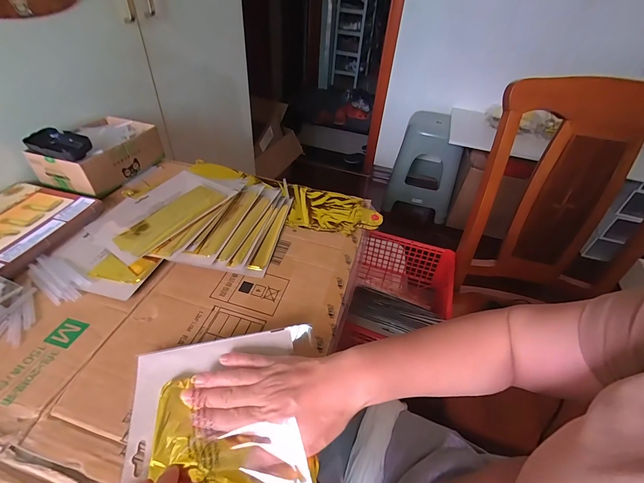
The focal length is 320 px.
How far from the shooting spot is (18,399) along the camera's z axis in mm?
314

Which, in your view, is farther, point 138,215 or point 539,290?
point 539,290

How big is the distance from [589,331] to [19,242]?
678mm

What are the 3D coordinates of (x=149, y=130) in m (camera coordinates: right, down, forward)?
(-0.343, -0.222, 0.631)

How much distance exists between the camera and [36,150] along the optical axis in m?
0.53

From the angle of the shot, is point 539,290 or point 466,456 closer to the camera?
point 466,456

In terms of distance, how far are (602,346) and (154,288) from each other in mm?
474

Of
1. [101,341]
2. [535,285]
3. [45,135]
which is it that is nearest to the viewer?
[101,341]

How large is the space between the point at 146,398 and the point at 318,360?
0.18m

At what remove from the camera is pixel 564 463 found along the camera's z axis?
7.85 inches

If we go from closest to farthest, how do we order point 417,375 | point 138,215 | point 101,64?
point 417,375 → point 138,215 → point 101,64

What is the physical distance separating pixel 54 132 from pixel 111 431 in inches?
20.85

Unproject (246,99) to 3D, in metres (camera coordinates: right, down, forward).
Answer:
(-0.314, -0.592, 1.321)

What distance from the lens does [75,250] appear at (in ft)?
1.54

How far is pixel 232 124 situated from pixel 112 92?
2.373 feet

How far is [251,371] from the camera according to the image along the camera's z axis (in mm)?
316

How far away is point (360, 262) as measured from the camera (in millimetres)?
1050

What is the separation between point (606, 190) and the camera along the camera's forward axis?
0.82 m

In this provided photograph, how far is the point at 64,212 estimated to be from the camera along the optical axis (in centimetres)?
50.7

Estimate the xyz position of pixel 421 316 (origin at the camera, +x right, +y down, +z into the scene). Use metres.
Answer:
(0.221, 0.168, 0.707)

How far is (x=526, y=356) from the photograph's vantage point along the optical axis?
0.31 meters

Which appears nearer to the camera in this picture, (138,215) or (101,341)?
(101,341)

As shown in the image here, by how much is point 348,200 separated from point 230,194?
0.735ft
